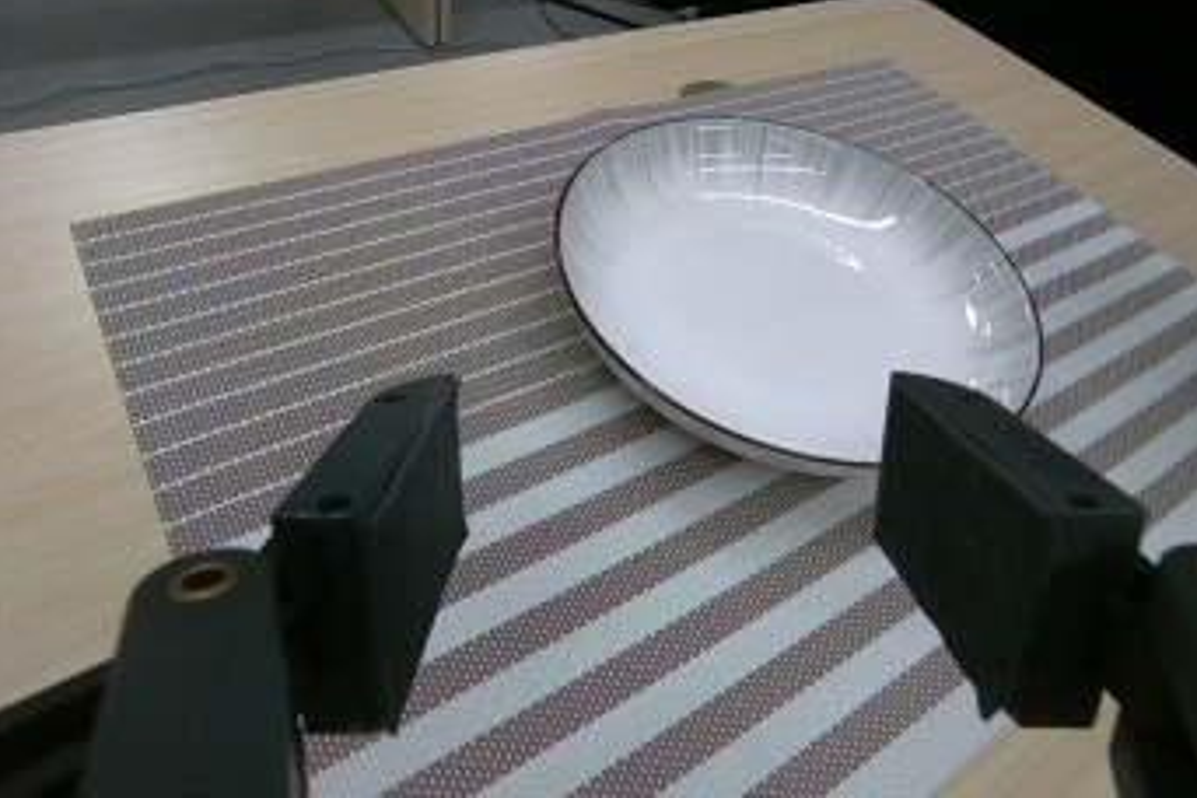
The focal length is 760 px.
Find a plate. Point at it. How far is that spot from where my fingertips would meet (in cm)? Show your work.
Where the fingertips would meet: pixel (680, 428), depth ≈ 11.4 cm
Plate: pixel (785, 281), depth ≈ 31.4 cm
Forward = object depth - fingertip depth = 31.4 - 11.4 = 20.0 cm
Right of the fingertips ≈ 6.0 cm
Down from the fingertips ≈ -4.8 cm
Straight-line distance = √(forward² + right² + down²) = √(20.0² + 6.0² + (-4.8)²) = 21.4 cm
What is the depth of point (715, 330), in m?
0.29
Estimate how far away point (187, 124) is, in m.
0.33
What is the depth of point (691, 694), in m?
0.20
